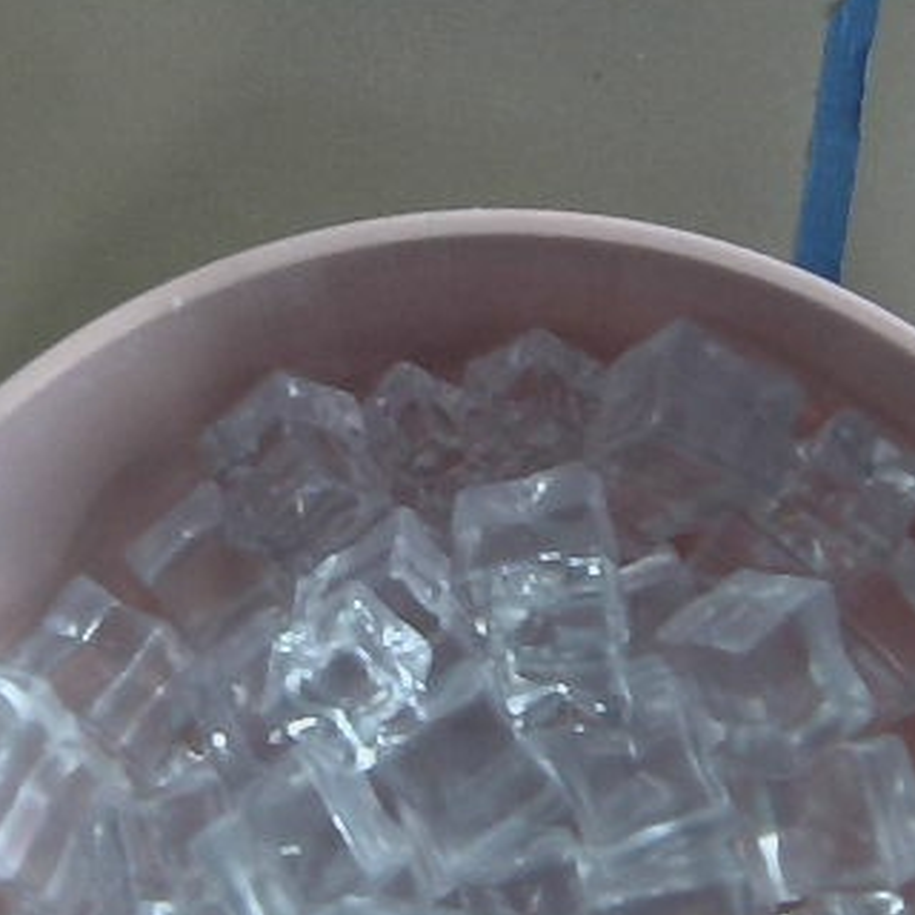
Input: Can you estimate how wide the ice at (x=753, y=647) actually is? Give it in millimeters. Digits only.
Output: 24
